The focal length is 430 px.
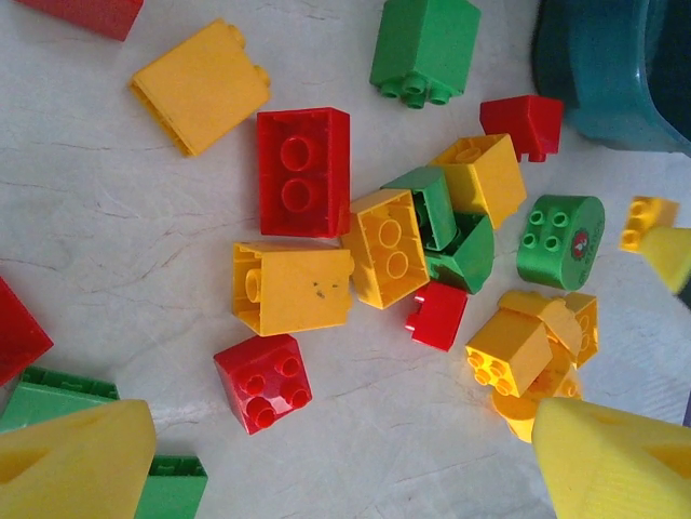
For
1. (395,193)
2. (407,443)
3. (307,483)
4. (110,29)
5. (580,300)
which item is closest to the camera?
(110,29)

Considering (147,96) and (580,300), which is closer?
(147,96)

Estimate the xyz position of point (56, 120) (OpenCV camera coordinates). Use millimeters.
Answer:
(-92, -46, 137)

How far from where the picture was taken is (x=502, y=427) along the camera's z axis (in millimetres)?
311

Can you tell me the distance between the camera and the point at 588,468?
7.4cm

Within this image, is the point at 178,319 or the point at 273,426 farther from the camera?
the point at 273,426

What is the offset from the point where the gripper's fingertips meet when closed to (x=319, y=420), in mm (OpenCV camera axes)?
(-11, 46, 123)

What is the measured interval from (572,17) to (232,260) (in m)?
0.227

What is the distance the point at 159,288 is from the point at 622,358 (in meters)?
0.431

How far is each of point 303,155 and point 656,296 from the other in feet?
1.446

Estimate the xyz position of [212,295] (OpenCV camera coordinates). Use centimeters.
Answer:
(-5.3, 1.4, 17.5)

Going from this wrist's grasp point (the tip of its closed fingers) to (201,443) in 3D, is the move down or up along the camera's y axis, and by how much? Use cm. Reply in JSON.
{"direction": "down", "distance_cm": 4.4}

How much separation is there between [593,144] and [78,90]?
33.3 centimetres

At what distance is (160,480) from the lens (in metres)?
0.161

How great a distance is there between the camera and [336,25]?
18.6 centimetres

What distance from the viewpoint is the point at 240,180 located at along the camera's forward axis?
0.174 m

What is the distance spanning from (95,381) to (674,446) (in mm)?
169

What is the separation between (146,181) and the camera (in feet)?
0.508

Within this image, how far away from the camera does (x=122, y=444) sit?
0.266 feet

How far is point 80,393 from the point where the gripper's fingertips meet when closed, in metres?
0.101

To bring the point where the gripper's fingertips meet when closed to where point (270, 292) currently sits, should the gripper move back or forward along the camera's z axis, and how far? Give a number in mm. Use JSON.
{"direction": "forward", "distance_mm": 62}

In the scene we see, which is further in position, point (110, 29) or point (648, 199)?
point (648, 199)

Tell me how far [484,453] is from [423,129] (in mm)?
231

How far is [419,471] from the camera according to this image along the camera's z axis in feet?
0.876

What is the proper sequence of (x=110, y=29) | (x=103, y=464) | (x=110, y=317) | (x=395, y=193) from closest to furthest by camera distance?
(x=103, y=464)
(x=110, y=29)
(x=110, y=317)
(x=395, y=193)

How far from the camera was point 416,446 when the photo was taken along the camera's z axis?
0.856 feet

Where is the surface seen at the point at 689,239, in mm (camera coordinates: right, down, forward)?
(170, -10, 204)
